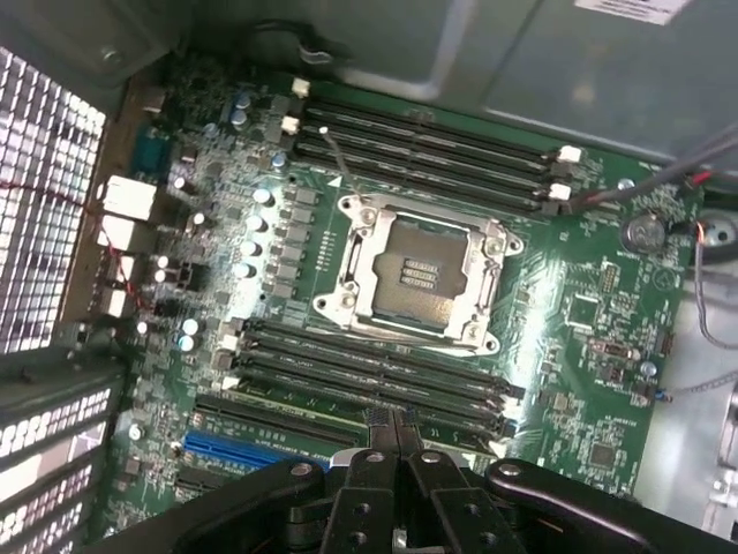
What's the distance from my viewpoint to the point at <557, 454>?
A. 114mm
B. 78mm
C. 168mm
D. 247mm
D.
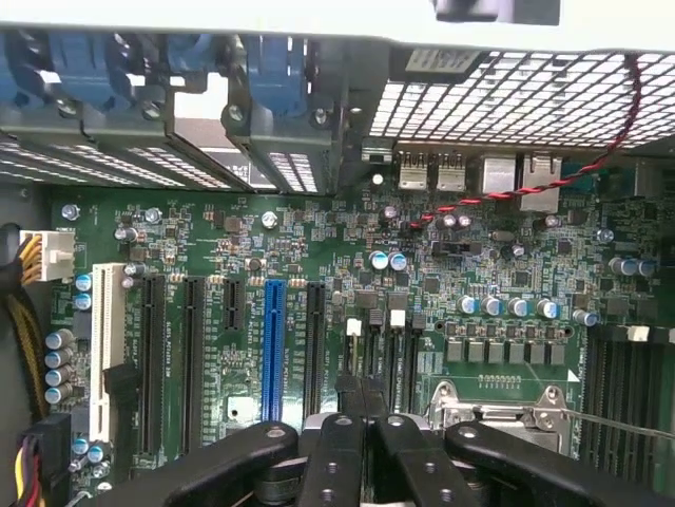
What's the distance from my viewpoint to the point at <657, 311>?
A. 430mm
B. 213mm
B.
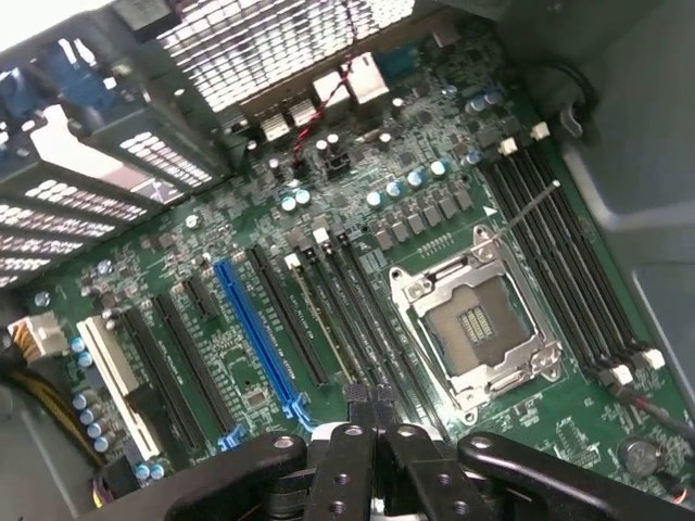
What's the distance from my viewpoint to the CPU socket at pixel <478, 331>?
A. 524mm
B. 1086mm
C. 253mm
C.
